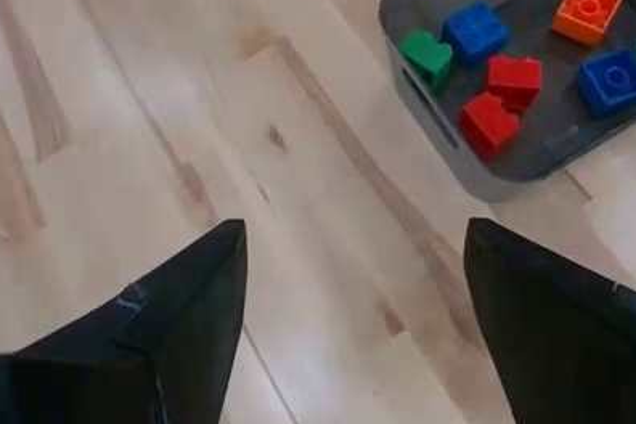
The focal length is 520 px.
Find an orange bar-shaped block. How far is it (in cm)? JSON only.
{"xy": [590, 5], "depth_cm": 34.7}
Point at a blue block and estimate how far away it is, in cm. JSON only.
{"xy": [615, 85], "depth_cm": 32.5}
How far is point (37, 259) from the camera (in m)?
0.36
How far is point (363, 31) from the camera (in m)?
0.39
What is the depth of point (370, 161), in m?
0.36
